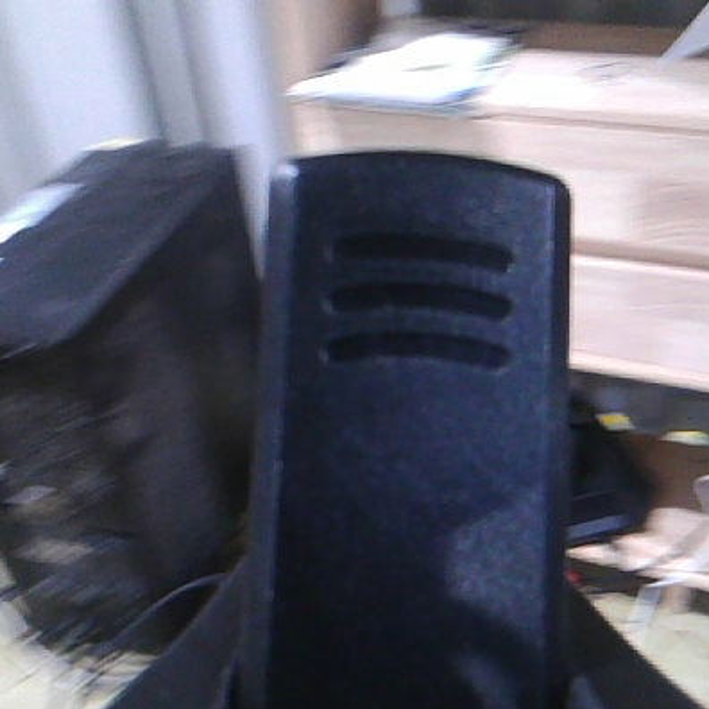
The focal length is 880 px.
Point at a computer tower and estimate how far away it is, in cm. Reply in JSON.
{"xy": [79, 348], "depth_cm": 99.0}
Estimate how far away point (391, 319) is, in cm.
9.8
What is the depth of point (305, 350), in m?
0.098
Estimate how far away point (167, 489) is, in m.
1.216
